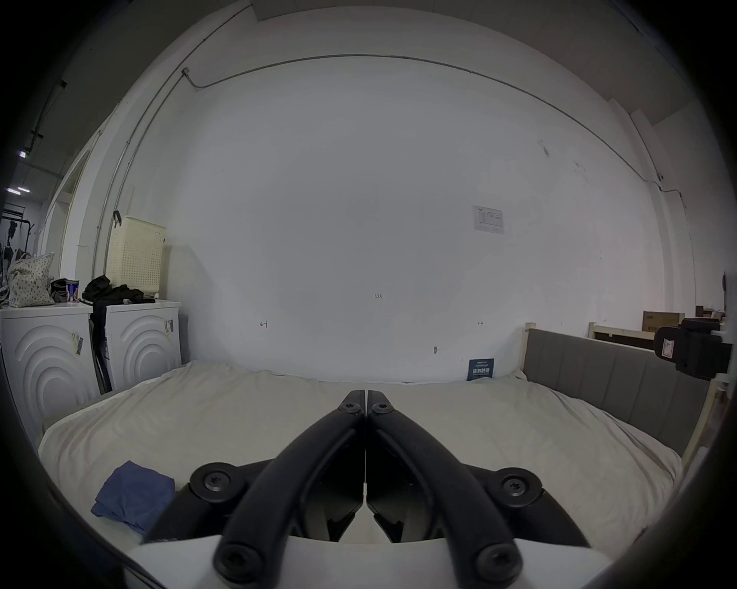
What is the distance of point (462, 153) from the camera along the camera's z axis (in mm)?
1172

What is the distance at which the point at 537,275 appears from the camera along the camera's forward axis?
3.846 feet

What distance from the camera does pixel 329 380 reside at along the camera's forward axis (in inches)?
45.40

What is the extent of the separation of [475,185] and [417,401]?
51.03 inches

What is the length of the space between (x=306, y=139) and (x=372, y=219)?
0.75 metres

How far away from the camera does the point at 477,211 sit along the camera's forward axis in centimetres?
117.3

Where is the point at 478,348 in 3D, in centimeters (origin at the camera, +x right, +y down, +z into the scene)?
(64.8, 31.2, 116.5)

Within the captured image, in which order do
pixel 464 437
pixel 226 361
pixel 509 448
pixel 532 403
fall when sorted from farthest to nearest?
pixel 226 361 > pixel 532 403 > pixel 464 437 > pixel 509 448

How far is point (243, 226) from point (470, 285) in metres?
1.40

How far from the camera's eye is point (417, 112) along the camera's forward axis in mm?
1169

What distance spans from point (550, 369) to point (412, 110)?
1.84m

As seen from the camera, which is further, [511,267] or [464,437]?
[511,267]

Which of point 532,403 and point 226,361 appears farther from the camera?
point 226,361

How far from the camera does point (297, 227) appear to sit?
116.8 centimetres

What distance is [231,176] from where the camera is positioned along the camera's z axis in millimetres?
1166

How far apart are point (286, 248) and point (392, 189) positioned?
2.282 ft

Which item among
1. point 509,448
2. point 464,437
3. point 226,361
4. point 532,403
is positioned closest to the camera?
point 509,448

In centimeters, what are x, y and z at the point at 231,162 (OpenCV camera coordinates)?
(-97.7, -95.0, 116.5)

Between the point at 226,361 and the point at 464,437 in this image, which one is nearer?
the point at 464,437

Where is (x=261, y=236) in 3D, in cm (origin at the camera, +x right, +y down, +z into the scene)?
(-63.3, -35.2, 116.7)

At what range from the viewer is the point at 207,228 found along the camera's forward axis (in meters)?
1.17

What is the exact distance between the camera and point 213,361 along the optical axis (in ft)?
3.76

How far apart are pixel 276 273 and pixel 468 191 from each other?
4.138ft
